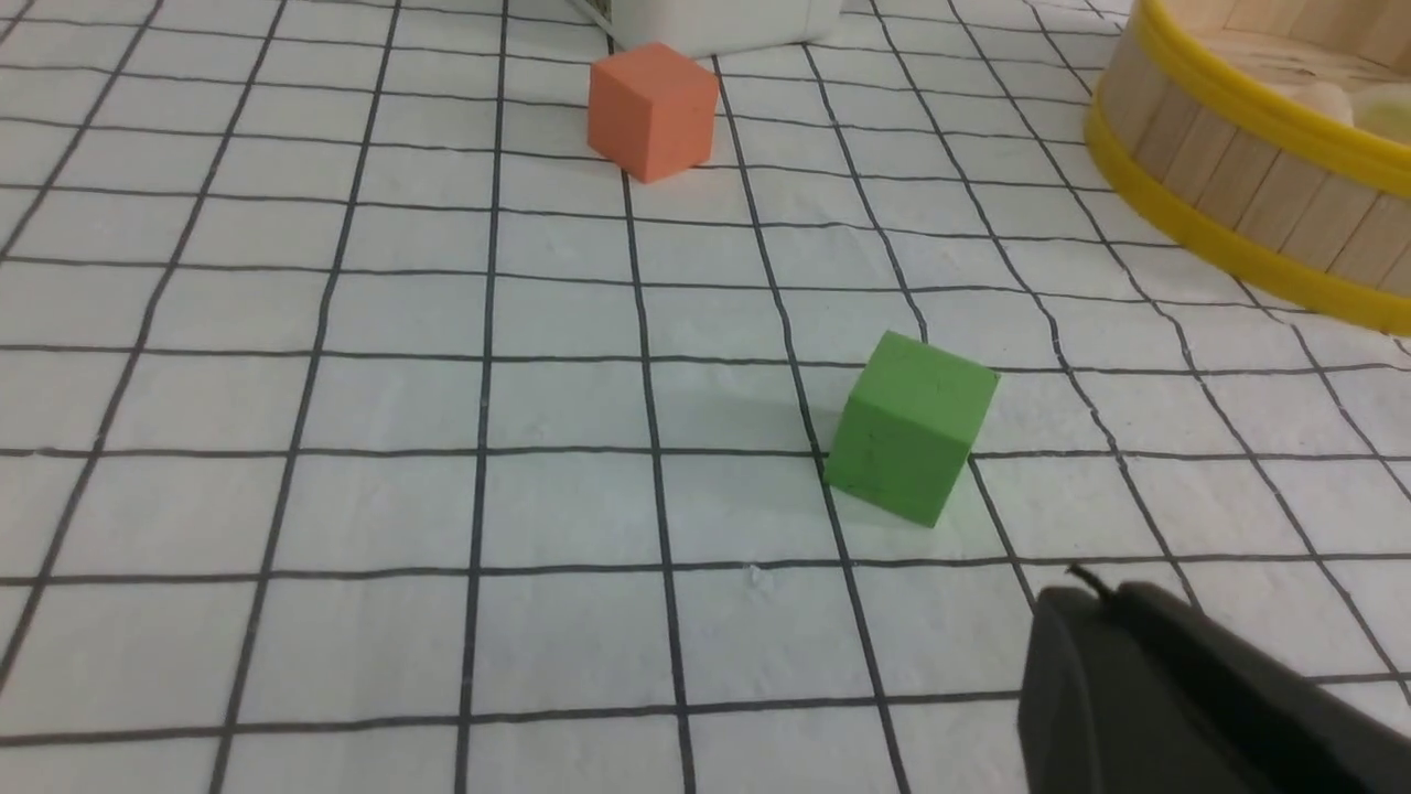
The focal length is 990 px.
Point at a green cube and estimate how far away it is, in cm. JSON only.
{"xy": [918, 400], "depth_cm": 26.3}
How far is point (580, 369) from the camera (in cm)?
30.2
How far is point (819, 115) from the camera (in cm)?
44.4
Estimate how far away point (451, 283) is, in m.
0.323
